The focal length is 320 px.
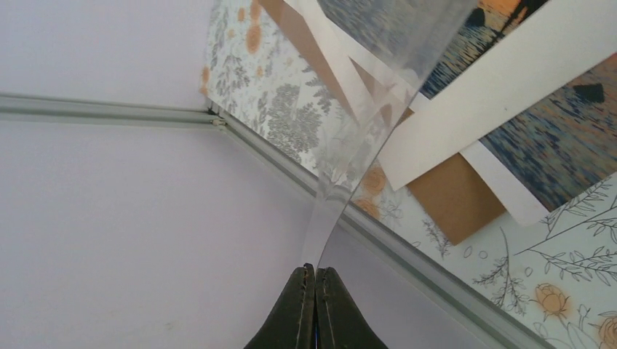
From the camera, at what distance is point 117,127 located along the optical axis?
0.473m

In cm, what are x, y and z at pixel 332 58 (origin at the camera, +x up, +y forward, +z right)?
(12.4, 34.0, 2.5)

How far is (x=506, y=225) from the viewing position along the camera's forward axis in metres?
0.231

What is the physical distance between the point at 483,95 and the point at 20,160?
1.466 feet

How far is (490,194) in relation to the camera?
0.766 feet

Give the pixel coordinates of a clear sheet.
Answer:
(349, 145)

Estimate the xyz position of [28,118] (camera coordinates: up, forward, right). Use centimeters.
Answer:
(7.4, 41.9, -37.8)

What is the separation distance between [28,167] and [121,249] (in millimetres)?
163

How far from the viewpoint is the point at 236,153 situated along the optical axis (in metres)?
0.508

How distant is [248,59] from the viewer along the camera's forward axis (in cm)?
46.7

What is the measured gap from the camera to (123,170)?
0.367 meters

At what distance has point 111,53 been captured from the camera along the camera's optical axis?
479mm

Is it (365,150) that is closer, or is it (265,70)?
(365,150)

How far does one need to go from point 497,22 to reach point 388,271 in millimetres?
240

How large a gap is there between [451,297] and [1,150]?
48.1 centimetres

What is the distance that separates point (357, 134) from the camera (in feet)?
1.053

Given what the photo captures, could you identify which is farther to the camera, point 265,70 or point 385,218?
point 265,70

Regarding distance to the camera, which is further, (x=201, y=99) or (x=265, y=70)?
(x=201, y=99)
